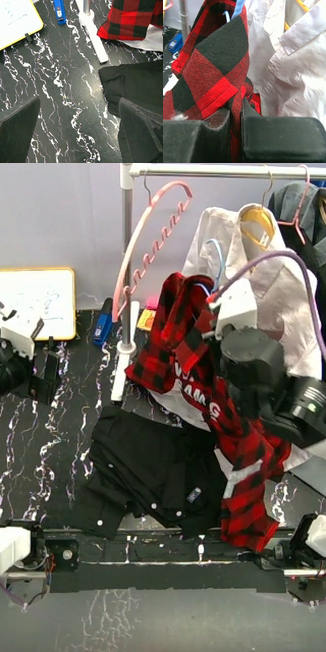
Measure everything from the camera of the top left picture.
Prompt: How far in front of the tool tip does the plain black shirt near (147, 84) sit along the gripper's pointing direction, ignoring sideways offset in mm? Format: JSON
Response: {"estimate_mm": 165}

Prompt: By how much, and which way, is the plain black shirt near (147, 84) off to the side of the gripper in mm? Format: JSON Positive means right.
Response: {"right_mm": 198}

